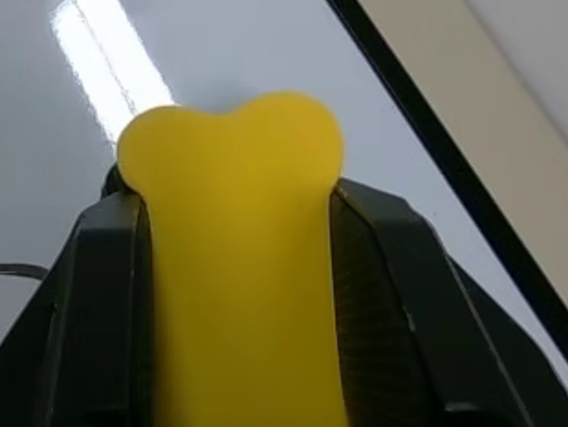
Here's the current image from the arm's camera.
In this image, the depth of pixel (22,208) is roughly 117 millimetres.
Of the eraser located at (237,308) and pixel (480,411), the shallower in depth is pixel (480,411).
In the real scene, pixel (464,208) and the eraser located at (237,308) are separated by 46 millimetres, point to point.
